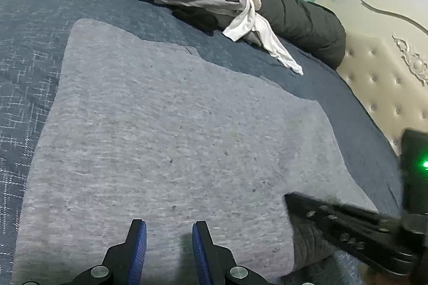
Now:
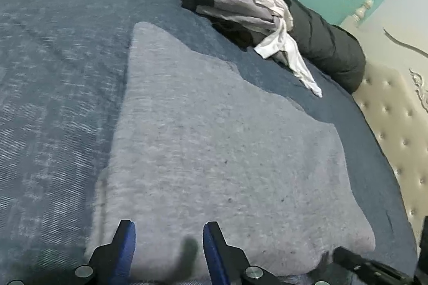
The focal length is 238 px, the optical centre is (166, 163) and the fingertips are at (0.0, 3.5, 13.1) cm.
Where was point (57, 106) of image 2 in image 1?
out of view
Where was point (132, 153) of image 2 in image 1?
[52, 162]
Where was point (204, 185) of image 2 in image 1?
[141, 192]
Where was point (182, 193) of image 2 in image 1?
[112, 204]
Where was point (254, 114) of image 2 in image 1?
[218, 95]
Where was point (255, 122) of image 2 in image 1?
[219, 104]
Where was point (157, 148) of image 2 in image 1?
[83, 152]
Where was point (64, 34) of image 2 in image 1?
[2, 46]
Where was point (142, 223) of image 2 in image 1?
[59, 244]
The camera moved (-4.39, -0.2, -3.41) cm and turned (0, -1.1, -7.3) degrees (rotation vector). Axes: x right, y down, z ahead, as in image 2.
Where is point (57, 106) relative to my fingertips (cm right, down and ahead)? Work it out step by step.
In image 1: out of view, so can't triangulate
Depth ~ 18.5 cm
Right of the camera ~ -9.4 cm
Down from the camera ~ -4.9 cm
From the fingertips = (right, down, depth) - fingertips = (-9.4, -4.9, 18.5) - (0.0, 3.5, 13.1) = (-9.4, -8.4, 5.4) cm
Would closing now pinch that exact spot? no
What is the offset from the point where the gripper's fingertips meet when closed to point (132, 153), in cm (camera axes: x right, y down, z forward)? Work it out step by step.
In image 1: (52, 162)
Lens distortion: too large to triangulate
Depth ~ 17.8 cm
Right of the camera = (x - centre x) * depth / focal length = (132 - 166) * 17.8 / 238 = -2.5 cm
Down from the camera = (y - centre y) * depth / focal length = (153 - 163) * 17.8 / 238 = -0.7 cm
From the fingertips = (right, down, depth) - fingertips = (-2.5, -0.7, 17.8) - (0.0, 3.5, 13.1) = (-2.5, -4.2, 4.7) cm
Would closing now pinch that exact spot? no
